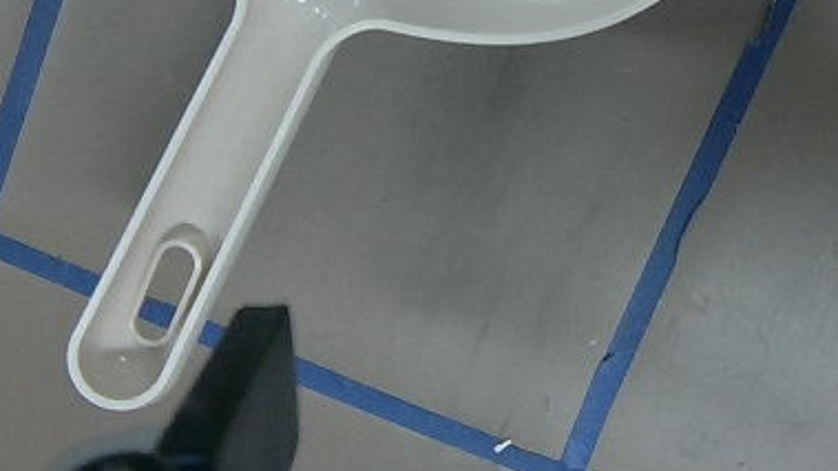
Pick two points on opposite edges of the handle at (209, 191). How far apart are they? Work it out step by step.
Physical span ≈ 3.0 cm
Edge pixels: (156, 168), (256, 211)
Span in the image = sqrt((256 - 156)^2 + (211 - 168)^2) = 109 px
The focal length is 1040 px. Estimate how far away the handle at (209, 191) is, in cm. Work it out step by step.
Distance = focal length * physical span / span in the image = 1040 * 3.0 / 109 = 28.6 cm
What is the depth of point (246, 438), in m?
0.118
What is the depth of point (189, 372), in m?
0.383
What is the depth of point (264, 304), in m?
0.373
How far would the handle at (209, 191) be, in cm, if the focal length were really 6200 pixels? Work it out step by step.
Distance = focal length * physical span / span in the image = 6200 * 3.0 / 109 = 170.6 cm
